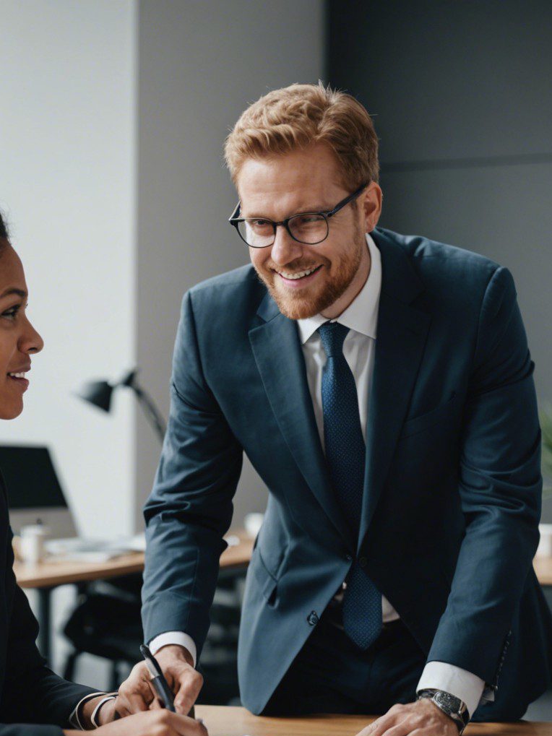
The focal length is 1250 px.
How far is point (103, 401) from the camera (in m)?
4.746
